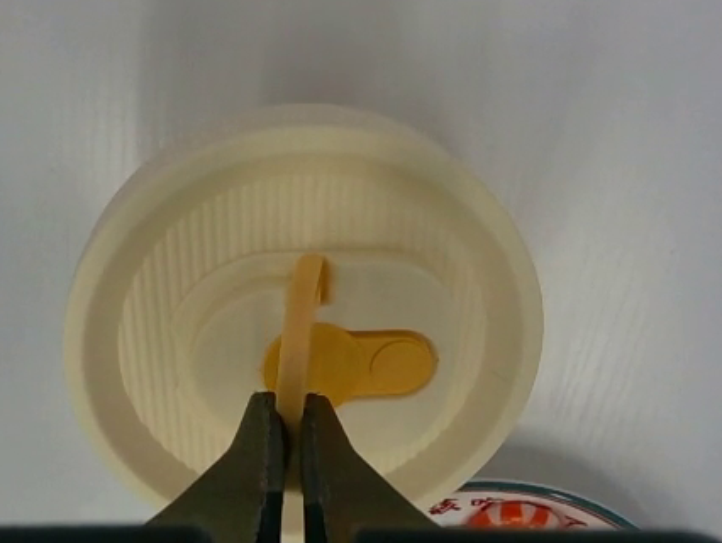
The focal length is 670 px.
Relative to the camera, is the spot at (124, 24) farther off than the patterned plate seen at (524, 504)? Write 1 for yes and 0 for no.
0
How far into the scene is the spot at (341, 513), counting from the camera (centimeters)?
7.9
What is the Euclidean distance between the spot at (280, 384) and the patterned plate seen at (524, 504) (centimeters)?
17.6
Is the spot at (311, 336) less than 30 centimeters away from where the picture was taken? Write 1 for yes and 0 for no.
1
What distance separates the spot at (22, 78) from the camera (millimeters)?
230
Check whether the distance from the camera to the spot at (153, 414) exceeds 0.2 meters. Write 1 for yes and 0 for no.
0
